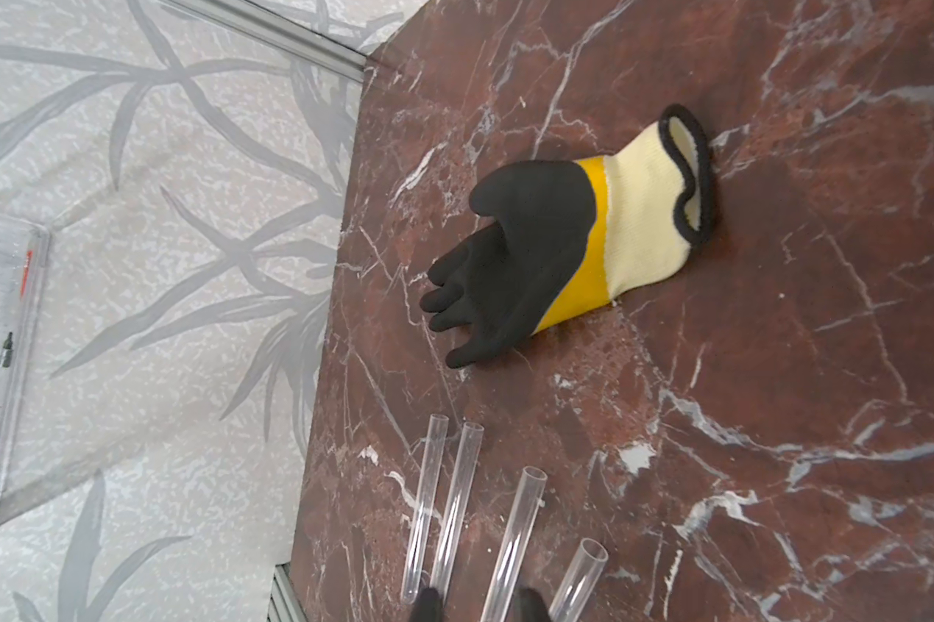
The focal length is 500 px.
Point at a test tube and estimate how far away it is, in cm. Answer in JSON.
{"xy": [439, 419], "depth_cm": 40.7}
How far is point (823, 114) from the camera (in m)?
0.20
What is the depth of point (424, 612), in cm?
8.8
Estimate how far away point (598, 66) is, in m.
0.31
